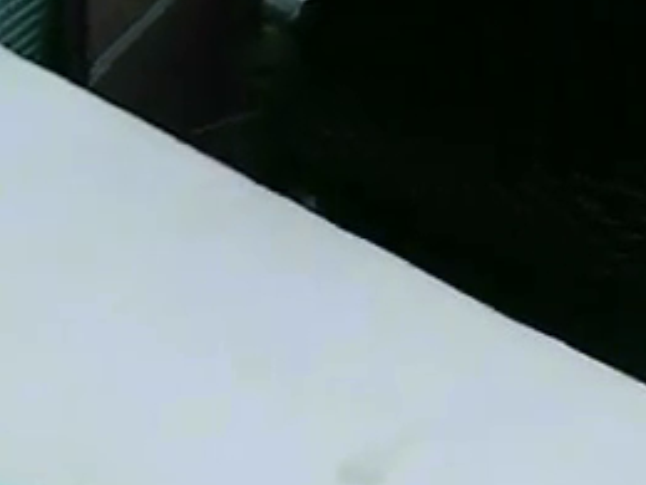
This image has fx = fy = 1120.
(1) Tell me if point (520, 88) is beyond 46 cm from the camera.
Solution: Yes
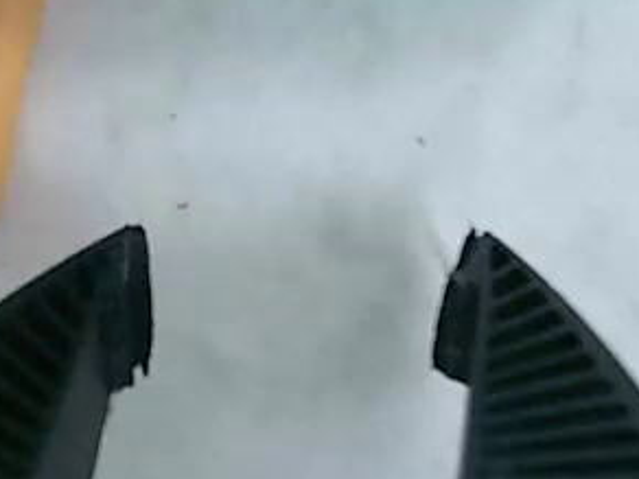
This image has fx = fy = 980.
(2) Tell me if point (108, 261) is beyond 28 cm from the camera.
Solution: No
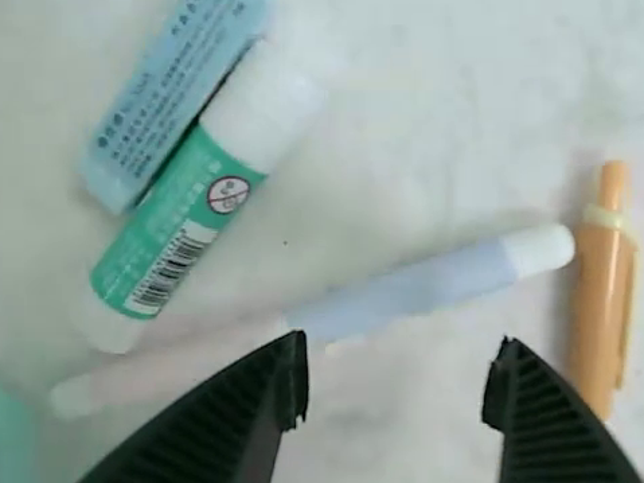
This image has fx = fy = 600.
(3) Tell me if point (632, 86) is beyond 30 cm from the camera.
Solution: No
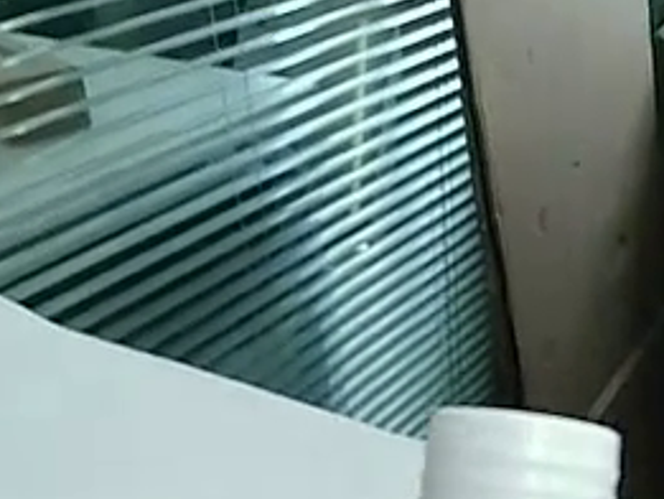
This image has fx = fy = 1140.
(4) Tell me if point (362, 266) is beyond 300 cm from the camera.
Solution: No
